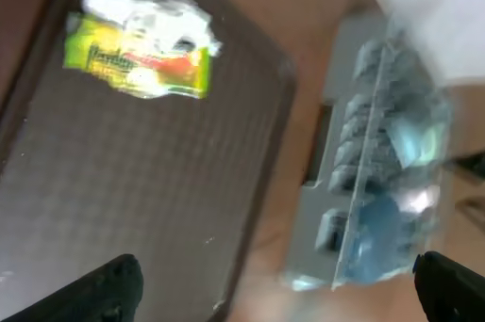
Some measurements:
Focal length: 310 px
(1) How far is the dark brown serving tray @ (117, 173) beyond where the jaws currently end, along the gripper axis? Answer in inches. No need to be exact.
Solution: 8 in
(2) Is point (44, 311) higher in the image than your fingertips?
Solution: no
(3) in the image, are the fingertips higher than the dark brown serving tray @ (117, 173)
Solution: no
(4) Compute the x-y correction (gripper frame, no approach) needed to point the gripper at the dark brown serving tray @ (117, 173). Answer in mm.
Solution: left: 156 mm, down: 72 mm
